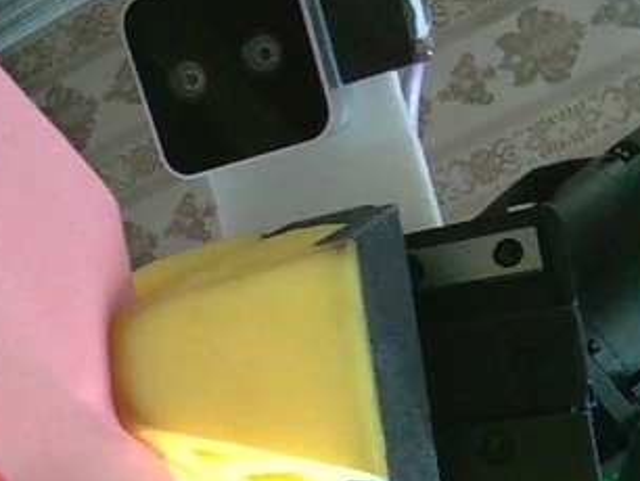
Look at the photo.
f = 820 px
camera range to pixel (191, 74): 18 centimeters.
pixel (222, 279) distance from viewpoint: 11 centimeters.
pixel (99, 93) depth beyond pixel (569, 325): 61 centimeters.
direct distance pixel (569, 325)–pixel (222, 279): 8 centimeters.
point-to-point distance pixel (99, 93)–pixel (266, 308): 71 centimeters.
distance camera to pixel (266, 308): 10 centimeters.
pixel (59, 99) distance from viewpoint: 77 centimeters.
spatial distance pixel (254, 103) to pixel (59, 99): 65 centimeters.
